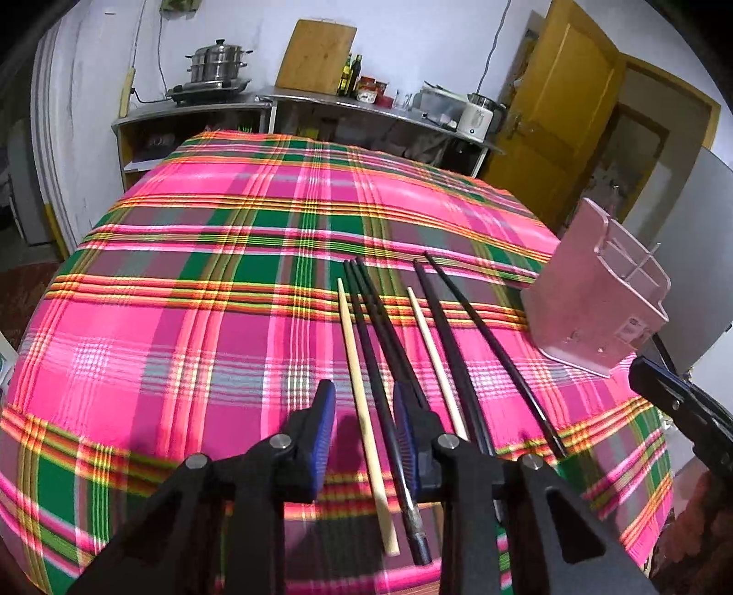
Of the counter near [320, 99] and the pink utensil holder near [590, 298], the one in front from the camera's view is the pink utensil holder.
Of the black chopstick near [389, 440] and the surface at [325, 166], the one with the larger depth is the surface at [325, 166].
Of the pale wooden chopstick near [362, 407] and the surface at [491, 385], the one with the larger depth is the surface at [491, 385].
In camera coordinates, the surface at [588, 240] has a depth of 0.19 metres.
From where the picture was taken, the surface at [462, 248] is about 0.31 metres away.
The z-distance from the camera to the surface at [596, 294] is 0.18 metres.
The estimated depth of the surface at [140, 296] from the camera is 0.17 metres.
